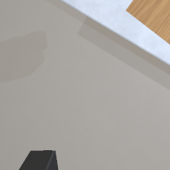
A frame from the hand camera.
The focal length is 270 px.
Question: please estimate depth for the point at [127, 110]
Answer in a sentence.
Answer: The estimated depth of the point at [127, 110] from the camera is 1.05 metres.

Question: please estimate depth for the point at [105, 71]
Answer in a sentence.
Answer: The estimated depth of the point at [105, 71] from the camera is 1.07 metres.

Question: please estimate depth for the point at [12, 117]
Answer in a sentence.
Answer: The estimated depth of the point at [12, 117] from the camera is 1.21 metres.

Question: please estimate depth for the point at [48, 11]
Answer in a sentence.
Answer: The estimated depth of the point at [48, 11] from the camera is 1.13 metres.

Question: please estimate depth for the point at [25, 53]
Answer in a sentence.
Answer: The estimated depth of the point at [25, 53] from the camera is 1.17 metres.

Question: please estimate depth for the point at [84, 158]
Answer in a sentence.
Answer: The estimated depth of the point at [84, 158] from the camera is 1.12 metres.

